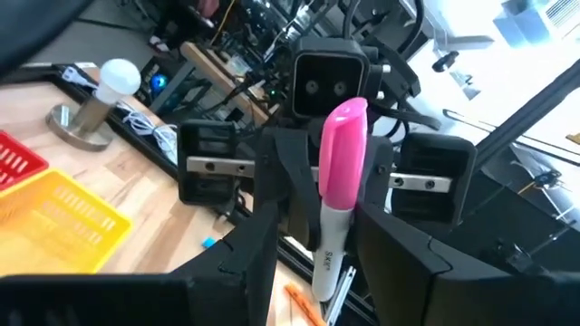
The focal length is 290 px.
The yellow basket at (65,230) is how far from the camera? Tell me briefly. It's about 35 centimetres away.
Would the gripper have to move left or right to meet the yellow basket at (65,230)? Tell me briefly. left
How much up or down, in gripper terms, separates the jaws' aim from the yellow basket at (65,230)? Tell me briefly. The yellow basket at (65,230) is 14 centimetres down.
